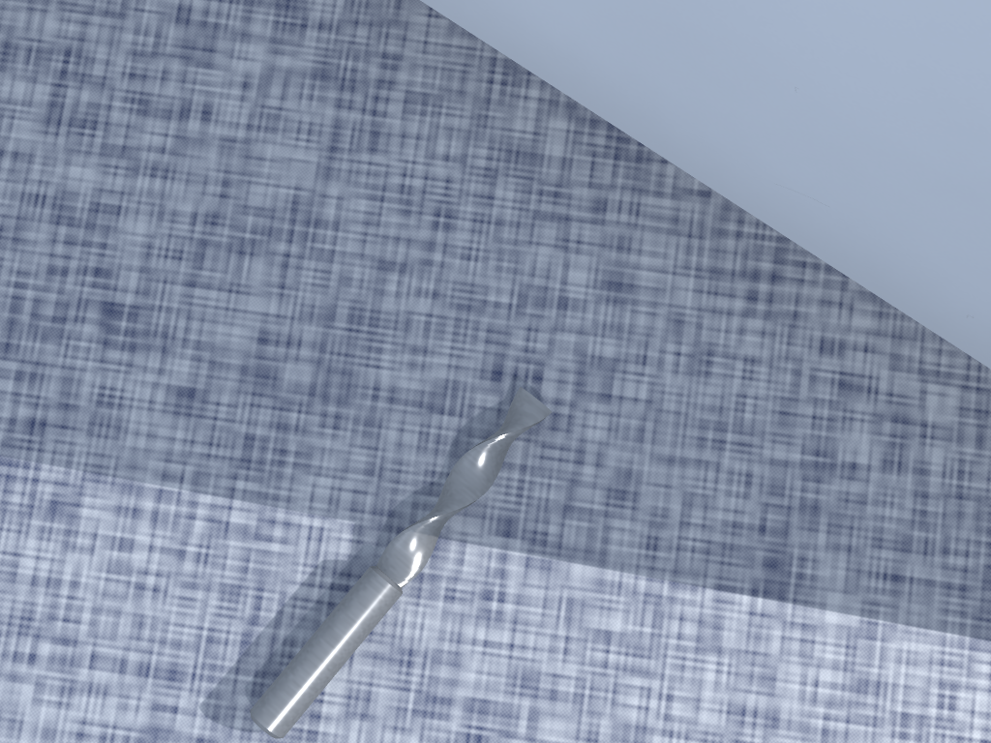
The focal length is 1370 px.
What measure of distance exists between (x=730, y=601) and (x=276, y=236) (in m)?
0.128

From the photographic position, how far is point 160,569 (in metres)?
0.295

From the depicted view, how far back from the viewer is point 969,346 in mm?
299

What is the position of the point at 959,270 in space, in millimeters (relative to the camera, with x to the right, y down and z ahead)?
(90, -20, 266)

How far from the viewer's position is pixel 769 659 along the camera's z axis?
29.3cm

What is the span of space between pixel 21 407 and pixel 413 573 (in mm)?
94

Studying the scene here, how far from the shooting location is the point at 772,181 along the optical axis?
28.4 cm

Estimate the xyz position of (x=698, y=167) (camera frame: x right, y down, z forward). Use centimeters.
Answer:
(4.5, -4.5, 30.3)

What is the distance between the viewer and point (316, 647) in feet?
0.932

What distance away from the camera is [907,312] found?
0.994 feet

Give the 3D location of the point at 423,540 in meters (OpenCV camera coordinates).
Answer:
(-0.015, 0.036, 0.290)

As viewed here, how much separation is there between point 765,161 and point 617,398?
6.1cm

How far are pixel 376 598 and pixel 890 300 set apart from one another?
13.0 centimetres

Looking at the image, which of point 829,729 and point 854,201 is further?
point 829,729

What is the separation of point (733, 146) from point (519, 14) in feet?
0.173

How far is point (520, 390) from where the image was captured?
29.7 centimetres

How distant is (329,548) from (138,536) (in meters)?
0.041

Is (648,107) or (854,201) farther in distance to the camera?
(648,107)

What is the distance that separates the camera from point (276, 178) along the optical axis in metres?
0.309

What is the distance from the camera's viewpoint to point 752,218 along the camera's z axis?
30.8 centimetres
